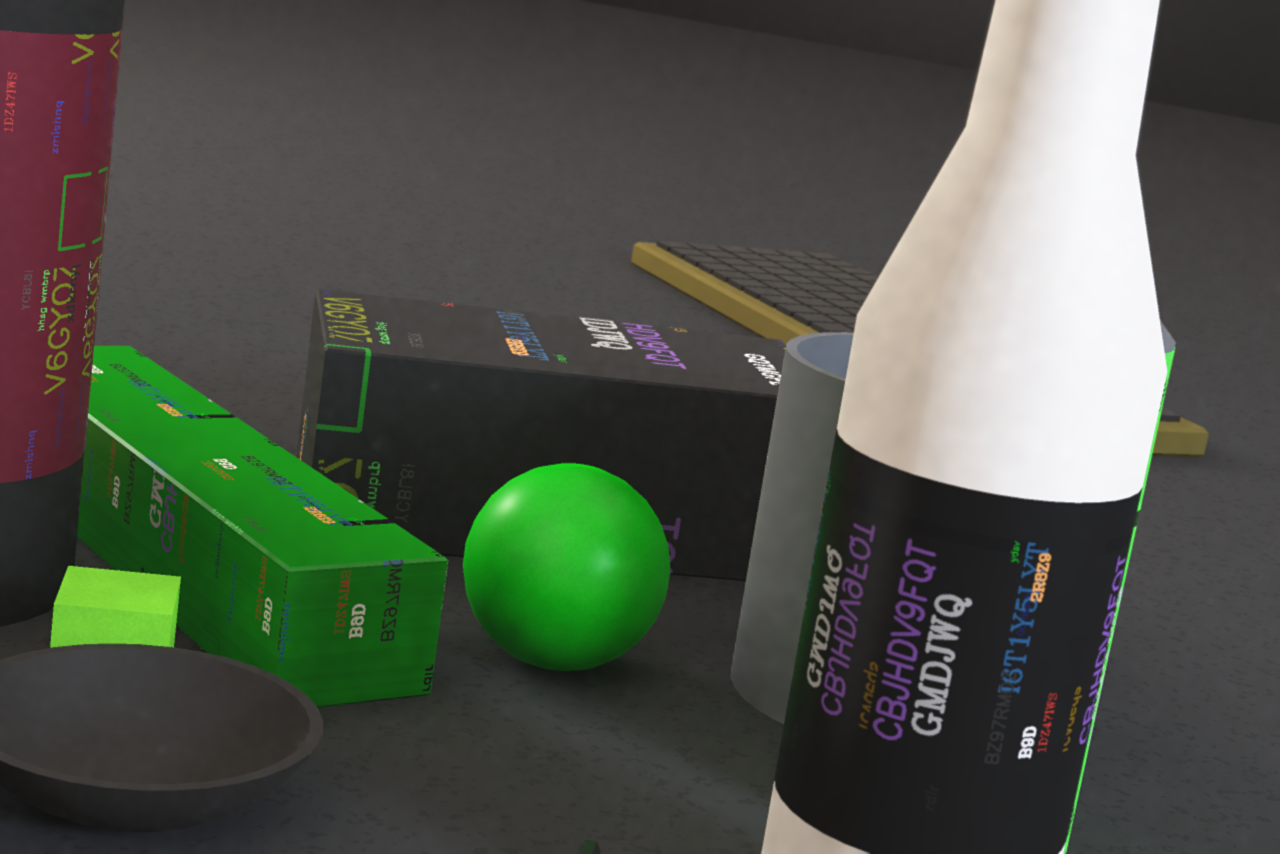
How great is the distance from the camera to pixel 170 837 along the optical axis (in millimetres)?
465

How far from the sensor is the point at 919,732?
0.407 m

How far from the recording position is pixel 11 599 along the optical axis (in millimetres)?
566

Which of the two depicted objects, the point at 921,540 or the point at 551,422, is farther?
the point at 551,422

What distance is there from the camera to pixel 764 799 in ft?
1.745

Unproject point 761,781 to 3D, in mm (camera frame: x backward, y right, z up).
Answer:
(-542, 31, -89)

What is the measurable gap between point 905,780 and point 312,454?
302 millimetres

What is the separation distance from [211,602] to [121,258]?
0.508 metres

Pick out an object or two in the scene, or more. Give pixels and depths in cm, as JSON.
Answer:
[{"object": "box", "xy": [254, 541], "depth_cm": 54.4}]

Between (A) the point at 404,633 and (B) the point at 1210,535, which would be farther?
(B) the point at 1210,535

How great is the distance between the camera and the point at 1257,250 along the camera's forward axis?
1713mm

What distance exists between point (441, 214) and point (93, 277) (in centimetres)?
73.5

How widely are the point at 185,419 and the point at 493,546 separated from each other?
0.123 meters

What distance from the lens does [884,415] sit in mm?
403

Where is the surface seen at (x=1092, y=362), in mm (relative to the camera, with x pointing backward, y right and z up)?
(-391, 82, 12)

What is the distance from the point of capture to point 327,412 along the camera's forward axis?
657mm

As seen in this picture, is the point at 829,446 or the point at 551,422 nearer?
the point at 829,446

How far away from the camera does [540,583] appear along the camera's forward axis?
0.565 meters
